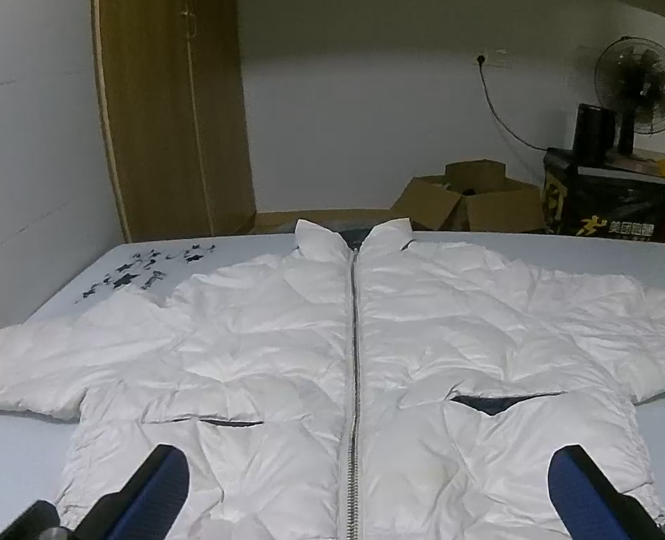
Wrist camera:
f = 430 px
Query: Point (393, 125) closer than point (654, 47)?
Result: no
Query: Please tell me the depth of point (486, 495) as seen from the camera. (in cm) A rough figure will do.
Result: 28 centimeters
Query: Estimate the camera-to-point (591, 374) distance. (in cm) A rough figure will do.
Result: 36 centimeters
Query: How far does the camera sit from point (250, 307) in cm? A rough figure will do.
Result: 57 centimeters
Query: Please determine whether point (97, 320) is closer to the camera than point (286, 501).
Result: no
